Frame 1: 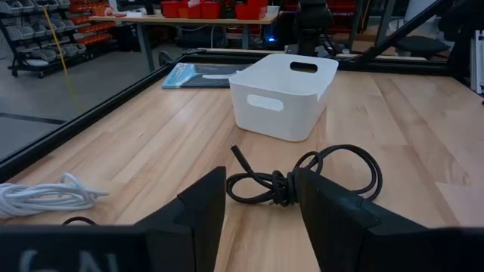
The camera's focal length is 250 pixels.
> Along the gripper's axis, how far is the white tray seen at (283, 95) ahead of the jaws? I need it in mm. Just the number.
257
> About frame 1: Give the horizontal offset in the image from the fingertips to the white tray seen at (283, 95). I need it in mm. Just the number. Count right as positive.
47
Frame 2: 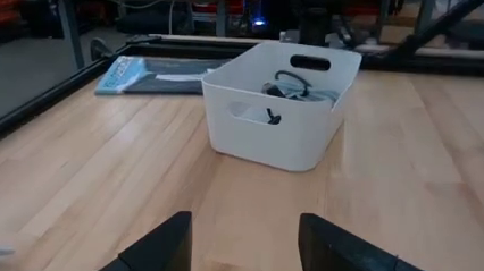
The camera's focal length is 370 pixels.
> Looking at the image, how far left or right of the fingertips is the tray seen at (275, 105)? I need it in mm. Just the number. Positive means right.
44
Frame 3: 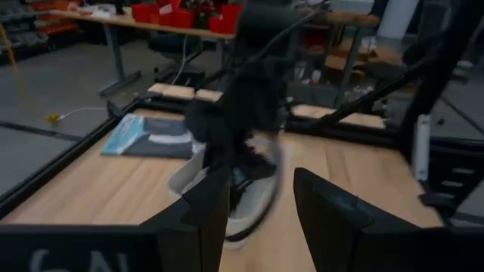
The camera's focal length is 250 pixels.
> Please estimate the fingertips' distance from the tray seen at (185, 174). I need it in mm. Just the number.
308
